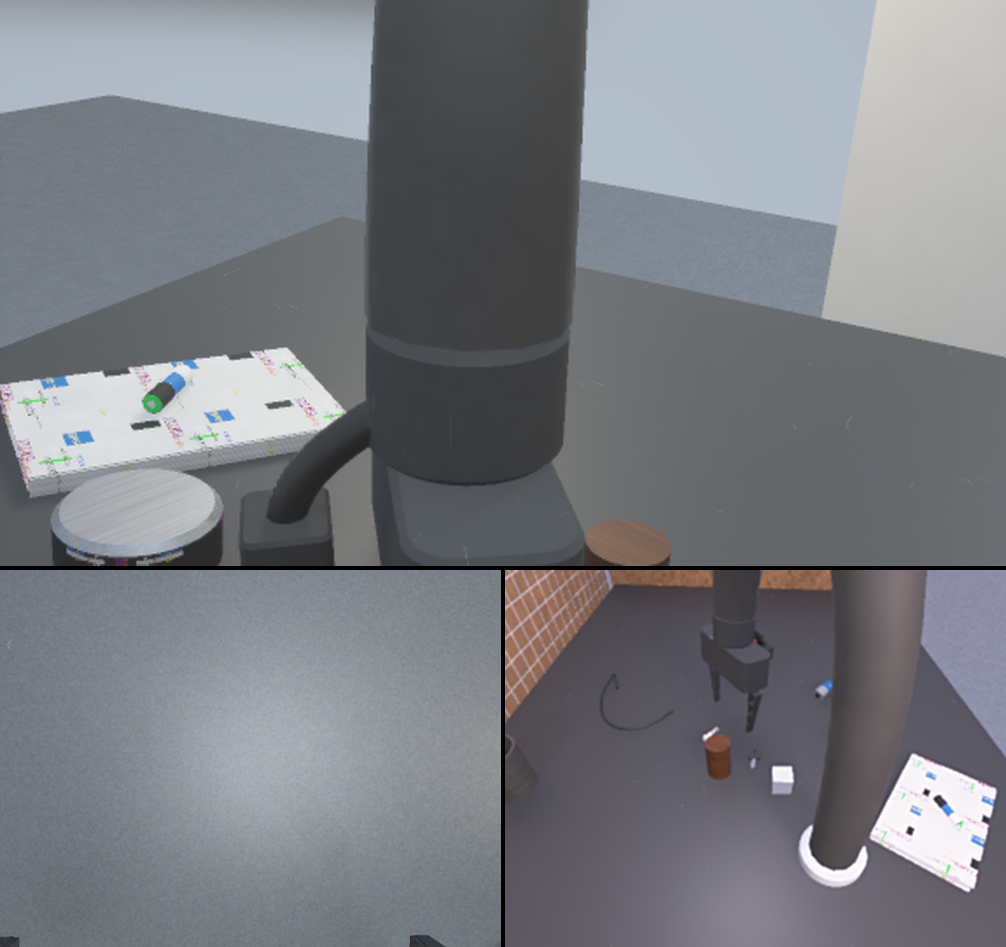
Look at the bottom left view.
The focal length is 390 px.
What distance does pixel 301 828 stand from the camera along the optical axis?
0.12 meters

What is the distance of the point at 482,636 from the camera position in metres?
0.12

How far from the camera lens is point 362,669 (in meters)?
0.12

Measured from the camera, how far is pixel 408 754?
12.3cm

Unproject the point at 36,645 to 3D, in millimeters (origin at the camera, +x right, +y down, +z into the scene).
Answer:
(-63, -33, 112)

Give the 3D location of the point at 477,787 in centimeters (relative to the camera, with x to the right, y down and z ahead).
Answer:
(7.1, 0.9, 12.6)

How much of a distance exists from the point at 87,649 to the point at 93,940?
90 mm

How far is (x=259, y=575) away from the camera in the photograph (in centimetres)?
11.5

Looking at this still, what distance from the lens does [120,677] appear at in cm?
11.5

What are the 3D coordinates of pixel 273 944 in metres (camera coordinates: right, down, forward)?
(0.007, 0.059, 0.125)

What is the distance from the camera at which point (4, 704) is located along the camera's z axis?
113 mm

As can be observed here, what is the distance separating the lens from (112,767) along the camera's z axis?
0.12 metres

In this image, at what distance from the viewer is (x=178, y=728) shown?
11.7 cm

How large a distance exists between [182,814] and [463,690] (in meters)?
0.09
